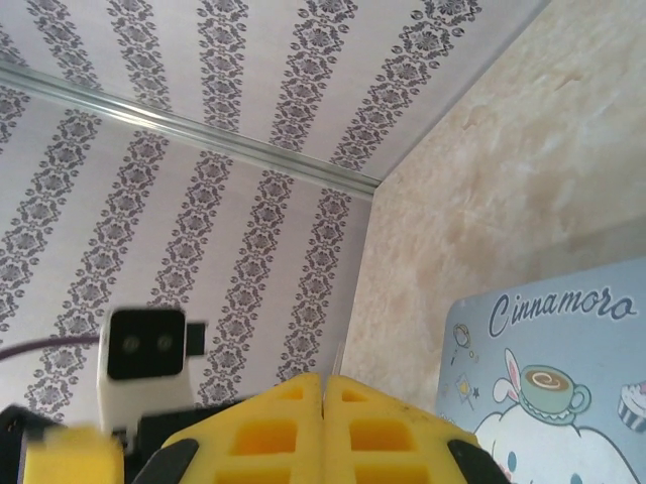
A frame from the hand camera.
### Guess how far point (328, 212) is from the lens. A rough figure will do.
0.86 metres

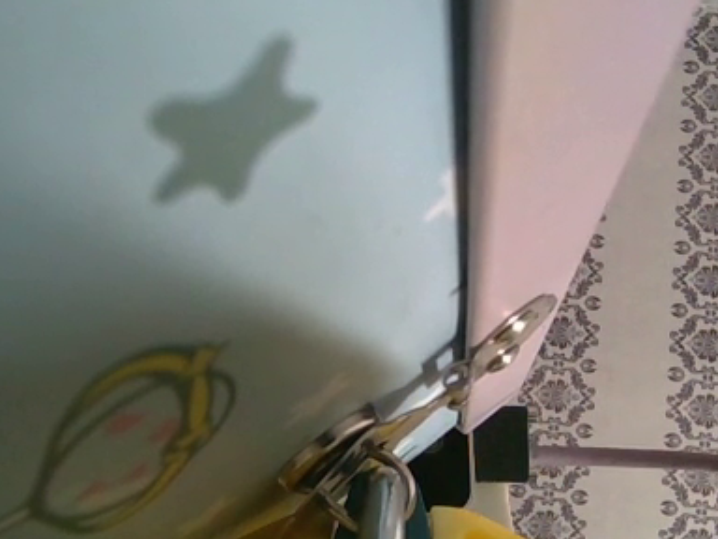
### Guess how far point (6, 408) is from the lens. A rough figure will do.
0.05 metres

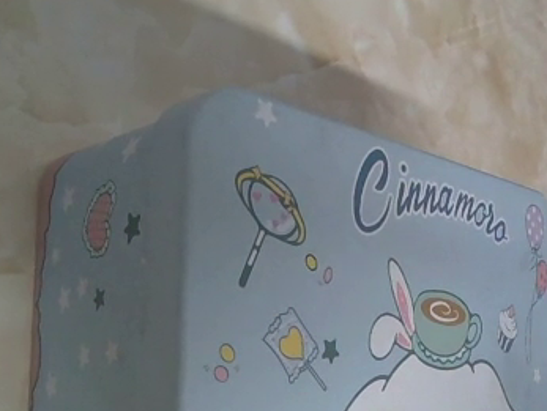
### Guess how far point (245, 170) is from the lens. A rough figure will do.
0.13 metres

